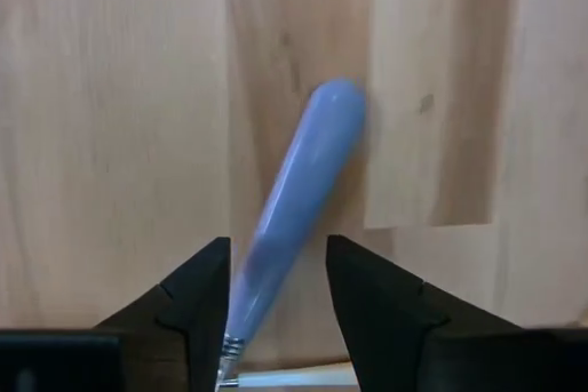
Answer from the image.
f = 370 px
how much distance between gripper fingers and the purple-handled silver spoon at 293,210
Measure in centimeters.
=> 1.4 centimeters
